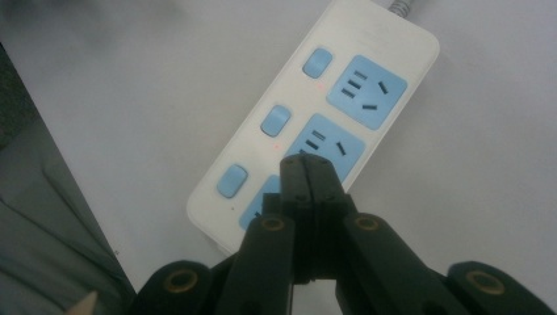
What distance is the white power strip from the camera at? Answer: 160mm.
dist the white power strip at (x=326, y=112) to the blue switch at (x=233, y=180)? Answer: 64mm.
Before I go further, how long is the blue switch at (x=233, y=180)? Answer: 17mm.
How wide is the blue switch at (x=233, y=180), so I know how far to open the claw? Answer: 12mm.
